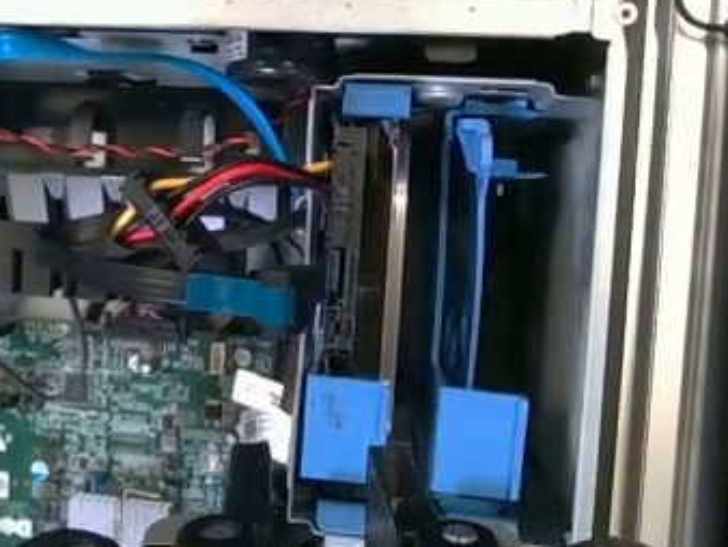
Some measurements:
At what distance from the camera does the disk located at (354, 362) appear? ~22.3 centimetres.
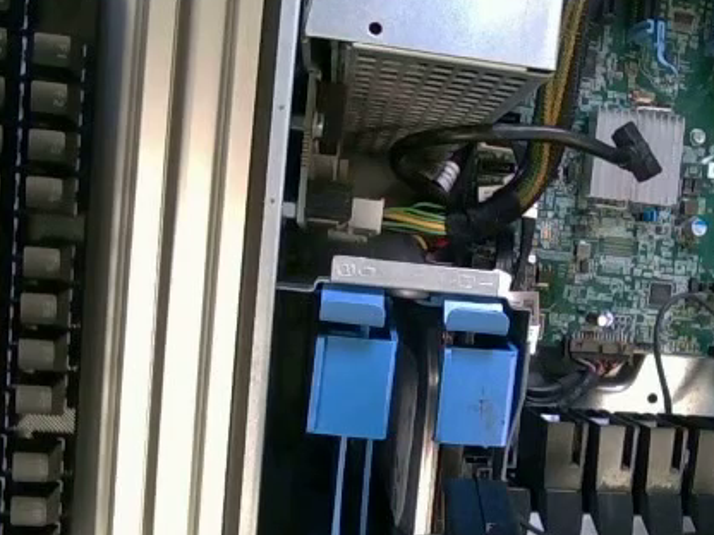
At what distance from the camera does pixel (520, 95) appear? ~19.1 centimetres.
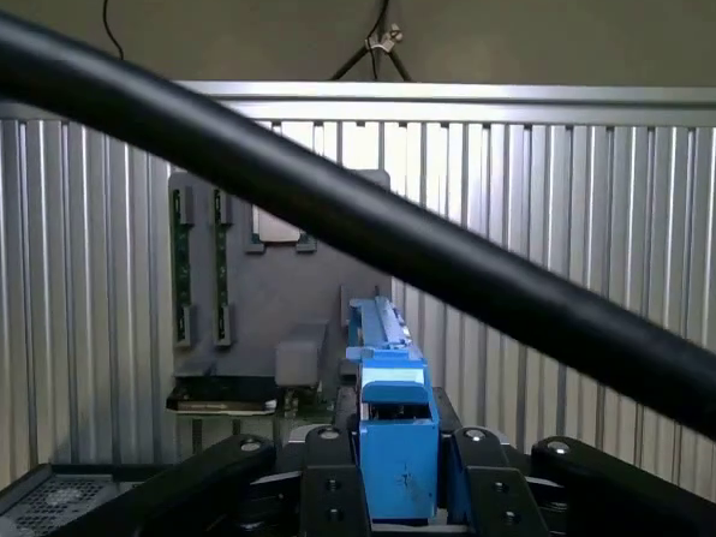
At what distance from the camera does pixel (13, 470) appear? ~45.1 centimetres.
